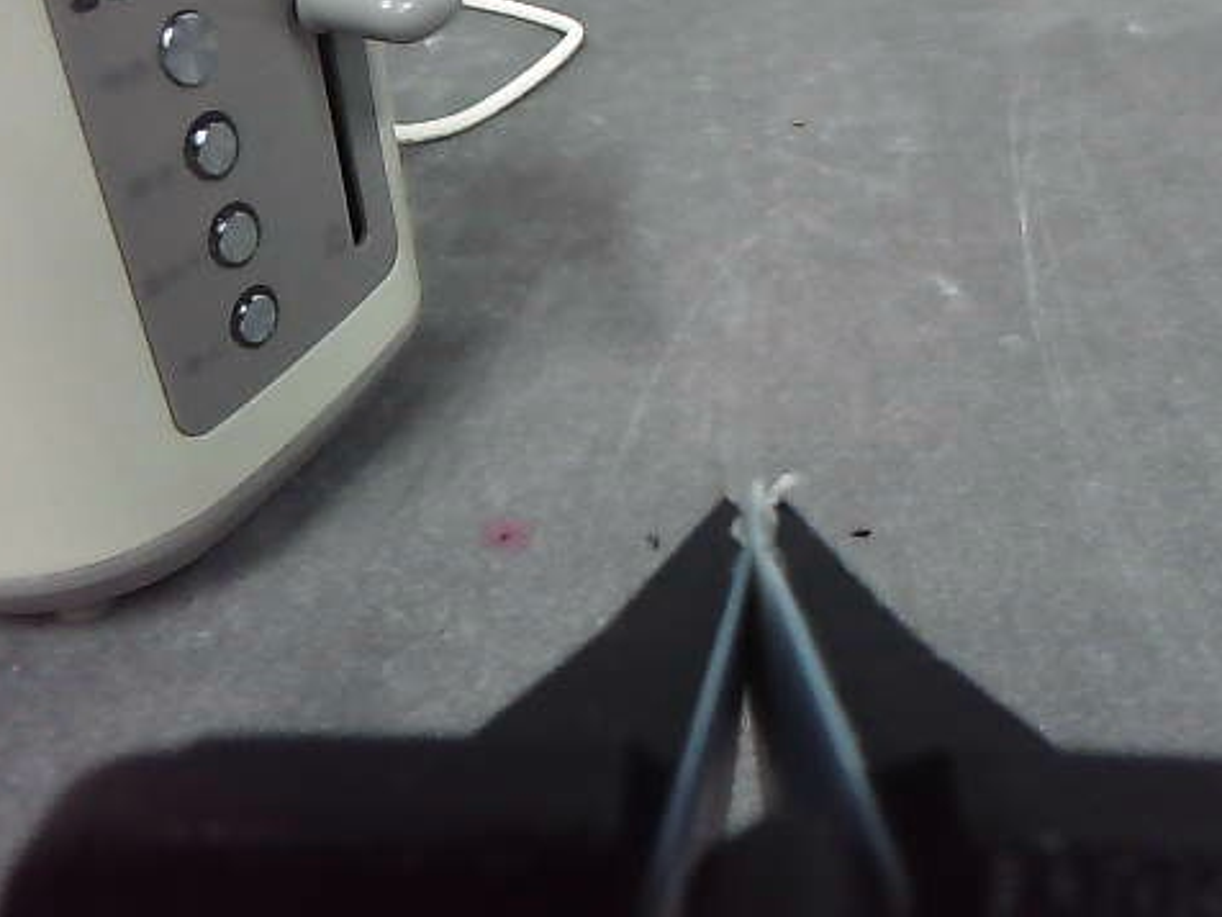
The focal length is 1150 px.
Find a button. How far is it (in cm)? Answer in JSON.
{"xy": [191, 32], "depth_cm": 22.5}
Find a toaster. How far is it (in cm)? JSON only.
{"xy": [178, 281], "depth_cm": 23.5}
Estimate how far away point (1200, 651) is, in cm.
27.0
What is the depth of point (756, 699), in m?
0.117
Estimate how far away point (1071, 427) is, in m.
0.336
